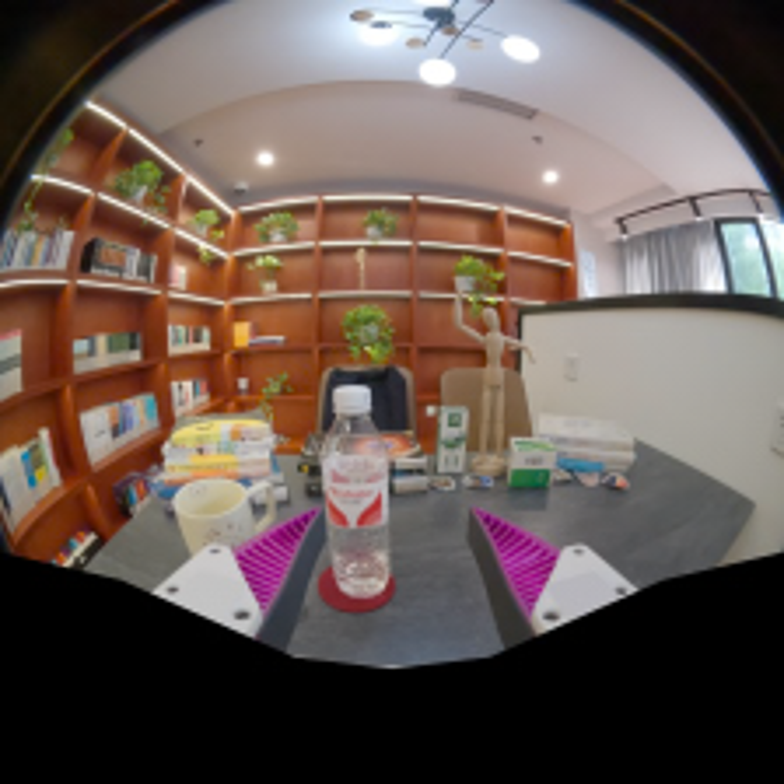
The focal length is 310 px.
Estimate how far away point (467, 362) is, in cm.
270.0
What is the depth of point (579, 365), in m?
1.00
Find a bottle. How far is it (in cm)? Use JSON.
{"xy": [355, 460], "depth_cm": 23.8}
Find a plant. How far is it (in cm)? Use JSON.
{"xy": [369, 330], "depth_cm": 234.4}
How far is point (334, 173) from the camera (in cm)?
201.6
